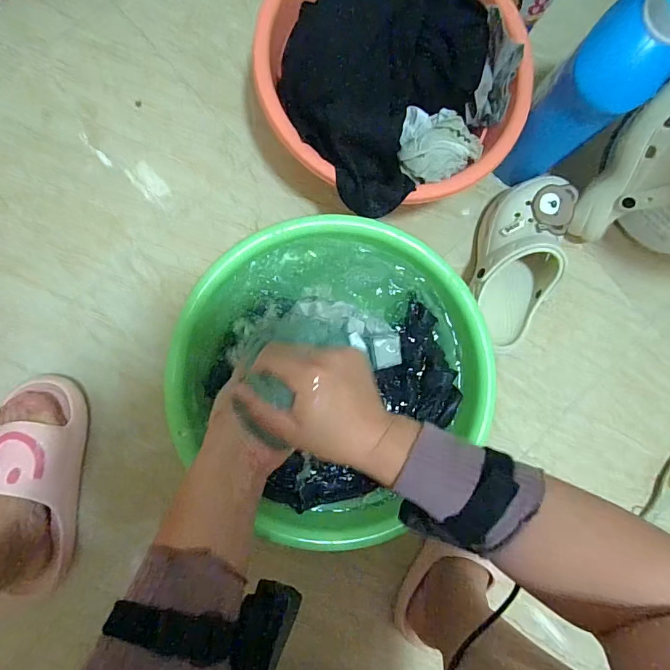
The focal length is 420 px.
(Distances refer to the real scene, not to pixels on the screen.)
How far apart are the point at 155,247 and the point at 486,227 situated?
472 mm

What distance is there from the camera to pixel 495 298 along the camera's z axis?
59.4 cm

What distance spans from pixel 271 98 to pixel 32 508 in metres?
0.553

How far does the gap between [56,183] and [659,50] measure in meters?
0.732

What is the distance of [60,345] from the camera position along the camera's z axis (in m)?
0.563

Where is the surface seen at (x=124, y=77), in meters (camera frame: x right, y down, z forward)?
(-0.296, -0.363, 0.596)

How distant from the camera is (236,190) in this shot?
23.76 inches

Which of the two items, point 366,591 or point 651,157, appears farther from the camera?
point 366,591

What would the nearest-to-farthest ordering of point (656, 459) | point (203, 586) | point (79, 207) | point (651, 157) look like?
point (203, 586) < point (651, 157) < point (79, 207) < point (656, 459)

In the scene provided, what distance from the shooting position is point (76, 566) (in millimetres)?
541

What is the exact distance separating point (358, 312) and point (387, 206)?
0.133 m

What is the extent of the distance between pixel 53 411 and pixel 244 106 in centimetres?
48.2

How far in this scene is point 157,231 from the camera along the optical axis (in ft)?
1.937

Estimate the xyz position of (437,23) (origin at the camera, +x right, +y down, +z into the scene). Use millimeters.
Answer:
(116, -351, 476)

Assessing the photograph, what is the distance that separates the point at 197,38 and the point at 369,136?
0.330 m

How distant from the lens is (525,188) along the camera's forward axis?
59.3 cm

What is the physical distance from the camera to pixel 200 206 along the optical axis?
59.7 cm

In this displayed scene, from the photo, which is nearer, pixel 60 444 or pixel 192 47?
pixel 60 444

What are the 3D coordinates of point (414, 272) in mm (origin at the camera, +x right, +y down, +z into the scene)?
(99, -77, 521)

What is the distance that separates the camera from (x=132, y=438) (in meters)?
0.577

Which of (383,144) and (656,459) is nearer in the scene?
(383,144)

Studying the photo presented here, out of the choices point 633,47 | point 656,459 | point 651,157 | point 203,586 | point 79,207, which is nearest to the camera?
point 203,586

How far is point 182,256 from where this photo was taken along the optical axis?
591 mm
